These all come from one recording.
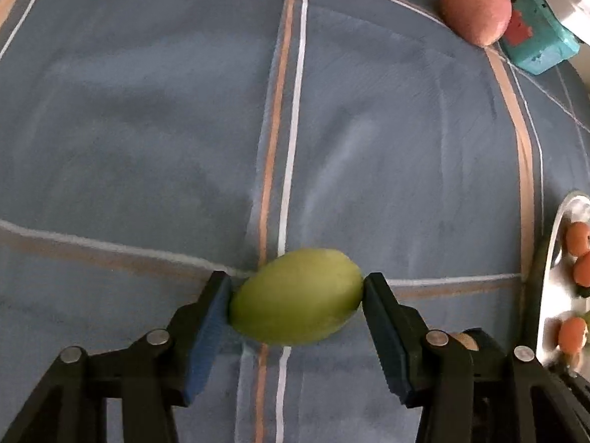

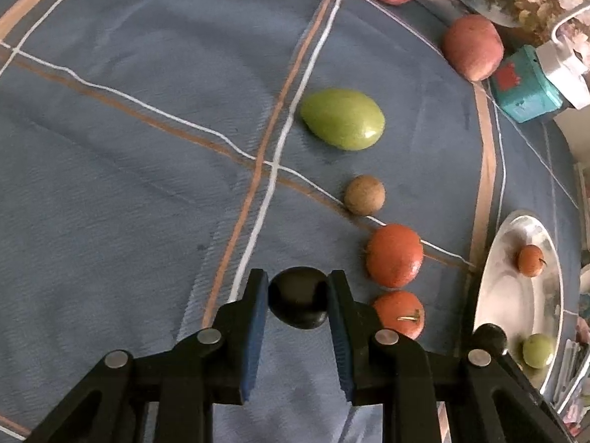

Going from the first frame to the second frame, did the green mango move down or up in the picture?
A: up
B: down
A

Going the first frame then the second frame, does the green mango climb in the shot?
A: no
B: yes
B

